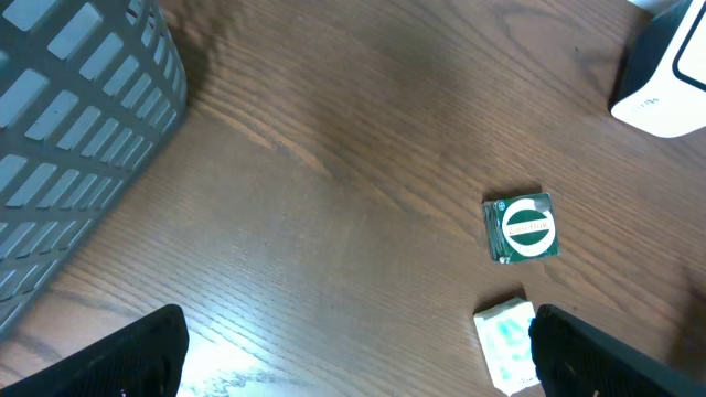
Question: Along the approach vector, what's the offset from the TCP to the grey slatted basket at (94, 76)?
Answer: It's 11.1 centimetres.

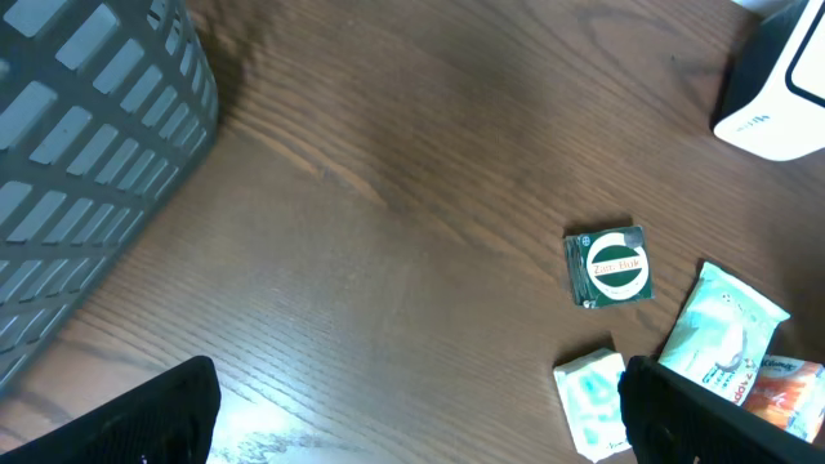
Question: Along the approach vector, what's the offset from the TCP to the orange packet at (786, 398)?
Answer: It's 17.2 centimetres.

